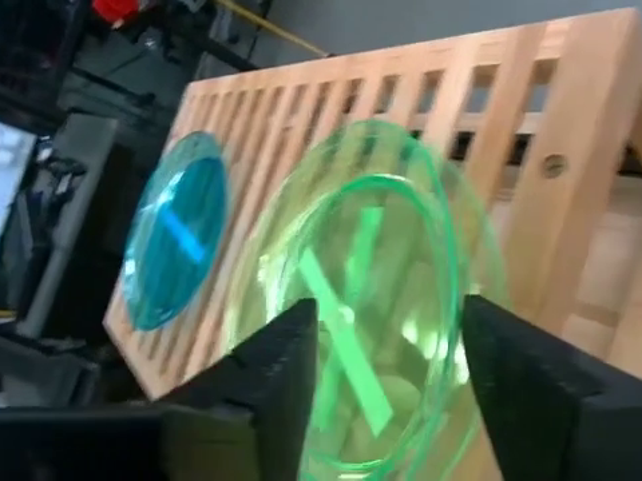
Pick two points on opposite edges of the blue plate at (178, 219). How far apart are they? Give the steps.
Real span: about 15.3 cm
Edges: (147, 329), (204, 134)
Span in pixels = sqrt((204 - 147)^2 + (329 - 134)^2) = 203 px
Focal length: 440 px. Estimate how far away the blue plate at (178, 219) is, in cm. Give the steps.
Distance = focal length * real span / span in pixels = 440 * 15.3 / 203 = 33.2 cm
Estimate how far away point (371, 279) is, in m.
0.184
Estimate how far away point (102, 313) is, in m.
0.838
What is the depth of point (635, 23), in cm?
14.1
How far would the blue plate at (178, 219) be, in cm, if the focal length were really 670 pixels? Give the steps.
Distance = focal length * real span / span in pixels = 670 * 15.3 / 203 = 50.5 cm
